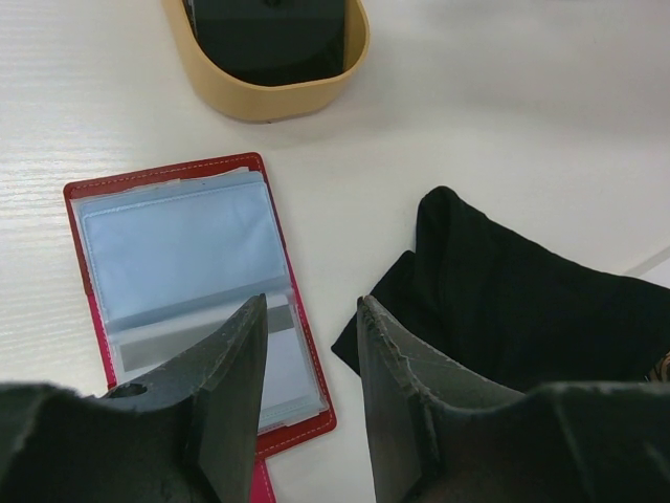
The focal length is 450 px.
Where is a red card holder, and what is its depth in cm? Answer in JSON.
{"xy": [280, 439], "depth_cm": 22.8}
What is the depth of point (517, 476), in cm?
4.0
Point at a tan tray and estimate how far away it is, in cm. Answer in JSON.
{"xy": [248, 102], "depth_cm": 23.8}
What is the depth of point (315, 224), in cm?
26.6
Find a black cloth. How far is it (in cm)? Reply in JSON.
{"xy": [538, 320], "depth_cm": 26.2}
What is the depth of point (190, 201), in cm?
23.5
